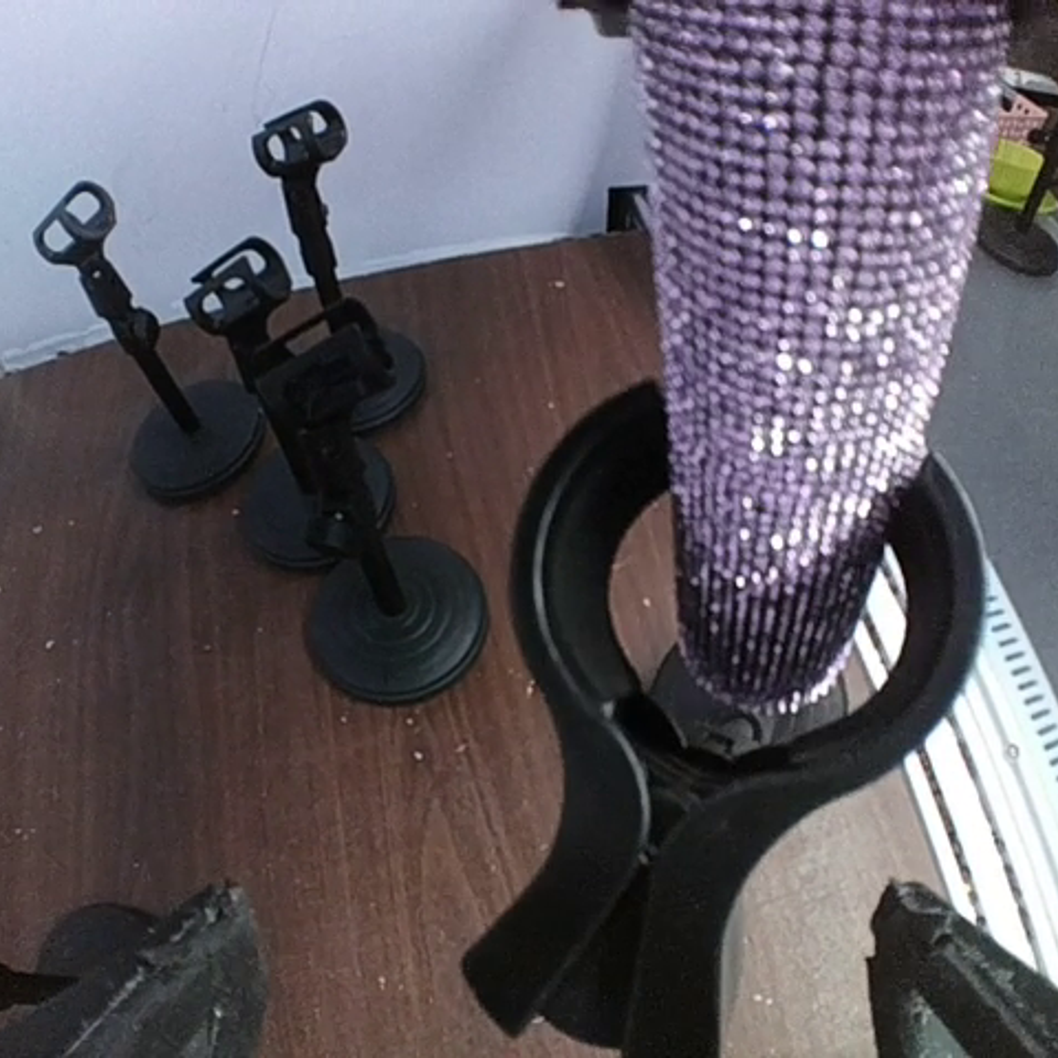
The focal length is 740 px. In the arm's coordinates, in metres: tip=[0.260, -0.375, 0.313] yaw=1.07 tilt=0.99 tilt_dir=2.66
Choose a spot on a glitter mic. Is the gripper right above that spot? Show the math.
Glitter mic: at (821, 126)
Where the gripper would land: (568, 937)
Error right in the picture ~ 0.024 m
Error up in the picture ~ 0.053 m
Picture right, in the arm's axes = (cos(yaw), sin(yaw)) = (cos(1.07), sin(1.07)) = (0.480, 0.877)
Picture up, in the arm's axes = (-sin(yaw), cos(yaw)) = (-0.877, 0.480)
Move = error right * picture right + error up * picture up = 0.024 * (0.480, 0.877) + 0.053 * (-0.877, 0.480) = (-0.035, 0.046) m
Target = tip + move = (0.260, -0.375) + (-0.035, 0.046) = (0.225, -0.329) m
Distance to move = sqrt((-0.035)**2 + 0.046**2) = 0.058 m
Lined up (within 0.02 m)? 0.058 >= 0.02, so no
